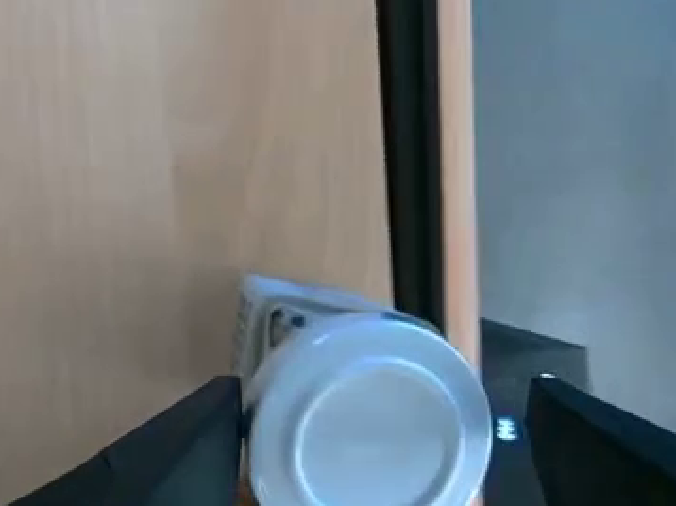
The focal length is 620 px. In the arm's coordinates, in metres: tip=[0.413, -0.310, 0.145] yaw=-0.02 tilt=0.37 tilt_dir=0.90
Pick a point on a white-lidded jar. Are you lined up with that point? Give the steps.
White-lidded jar: at (369, 438)
Going straight down, the gripper lands at: (384, 401)
Error right in the picture ≈ -0.004 m
Error up in the picture ≈ -0.005 m
Picture right, in the arm's axes = (cos(yaw), sin(yaw)) = (cos(-0.02), sin(-0.02)) = (1.000, -0.020)
Picture up, in the arm's axes = (-sin(yaw), cos(yaw)) = (0.020, 1.000)
Move = error right × picture right + error up × picture up = -0.004 × (1.000, -0.020) + (-0.005) × (0.020, 1.000) = (-0.004, -0.005) m
New position = tip + move = (0.413, -0.310) + (-0.004, -0.005) = (0.409, -0.315) m
Distance to move = √((-0.004)² + (-0.005)²) = 0.006 m
Lined up (within 0.02 m)? 0.006 < 0.02, so yes
